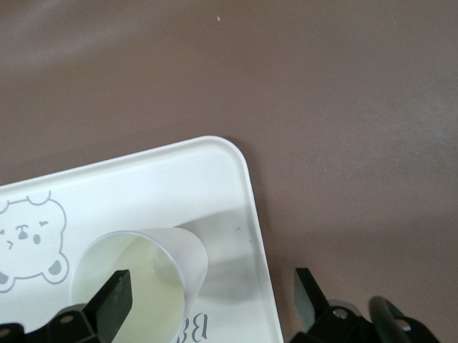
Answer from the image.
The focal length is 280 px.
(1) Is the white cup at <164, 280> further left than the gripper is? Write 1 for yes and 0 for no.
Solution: 1
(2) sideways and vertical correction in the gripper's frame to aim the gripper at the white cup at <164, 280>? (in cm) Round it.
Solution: Move 4 centimetres left and 4 centimetres down.
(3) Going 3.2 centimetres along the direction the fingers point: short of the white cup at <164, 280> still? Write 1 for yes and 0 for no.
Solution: 1
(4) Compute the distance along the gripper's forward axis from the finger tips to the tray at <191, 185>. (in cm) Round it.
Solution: Around 9 centimetres forward.
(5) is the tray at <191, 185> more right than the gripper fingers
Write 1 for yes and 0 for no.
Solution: 0
